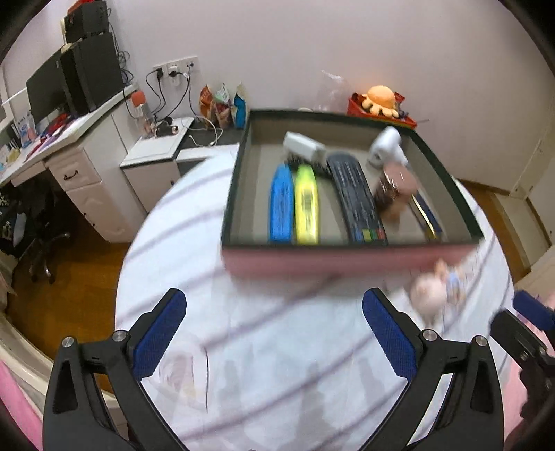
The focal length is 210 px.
> What depth does the camera see the point at (352,346) at? I need it in inches. Just the number.
6.2
> Which of the point at (428,152) and the box at (350,248) is the camera farther from?
point at (428,152)
> What's the depth to the striped bedsheet at (278,347)? I need it in inches. Just the number.
6.3
